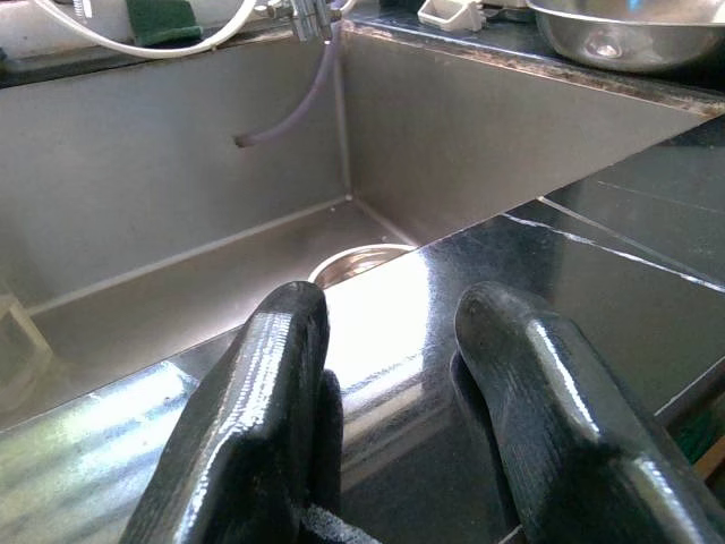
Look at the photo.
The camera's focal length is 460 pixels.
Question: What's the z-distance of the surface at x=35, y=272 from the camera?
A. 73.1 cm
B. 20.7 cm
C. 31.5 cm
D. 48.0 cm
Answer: D.

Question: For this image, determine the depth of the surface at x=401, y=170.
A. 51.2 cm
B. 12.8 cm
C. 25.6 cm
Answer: A.

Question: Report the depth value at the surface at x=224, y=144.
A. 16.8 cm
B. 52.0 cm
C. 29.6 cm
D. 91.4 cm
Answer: B.

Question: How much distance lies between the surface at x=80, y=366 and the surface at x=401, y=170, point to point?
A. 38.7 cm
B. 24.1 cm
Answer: A.

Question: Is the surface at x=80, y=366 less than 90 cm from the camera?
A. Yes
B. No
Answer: A.

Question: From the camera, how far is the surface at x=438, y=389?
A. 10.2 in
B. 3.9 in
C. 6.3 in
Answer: B.

